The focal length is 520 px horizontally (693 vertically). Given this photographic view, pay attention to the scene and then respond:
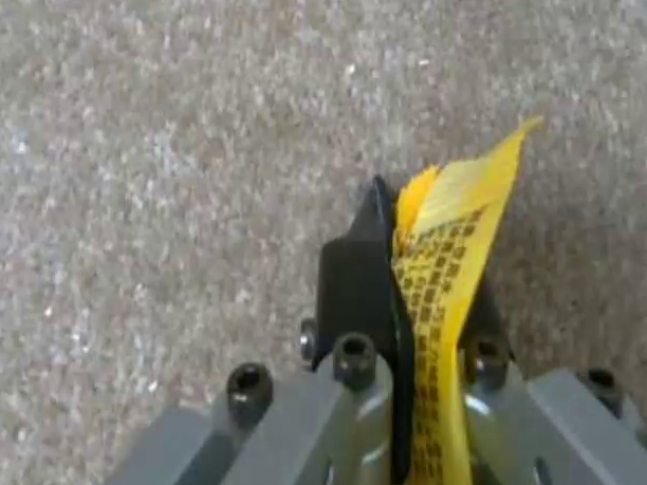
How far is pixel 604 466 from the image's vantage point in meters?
0.07

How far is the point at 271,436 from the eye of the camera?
0.245 ft

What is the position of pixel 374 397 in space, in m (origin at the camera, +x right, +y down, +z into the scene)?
(0.009, 0.020, 0.090)

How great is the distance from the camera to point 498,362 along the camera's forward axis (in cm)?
9.1

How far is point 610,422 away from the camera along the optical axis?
0.237ft

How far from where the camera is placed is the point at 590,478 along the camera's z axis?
2.59 inches

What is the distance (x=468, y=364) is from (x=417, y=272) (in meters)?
0.02

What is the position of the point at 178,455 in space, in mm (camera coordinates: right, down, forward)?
(-20, 22, 73)

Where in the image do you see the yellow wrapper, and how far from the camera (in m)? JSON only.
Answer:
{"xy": [445, 282], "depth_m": 0.105}

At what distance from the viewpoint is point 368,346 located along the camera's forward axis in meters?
0.09

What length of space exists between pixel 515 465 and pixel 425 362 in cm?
2.4

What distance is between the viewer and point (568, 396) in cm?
7.7

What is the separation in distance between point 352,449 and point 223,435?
2.2 centimetres

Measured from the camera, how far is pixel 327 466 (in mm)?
80
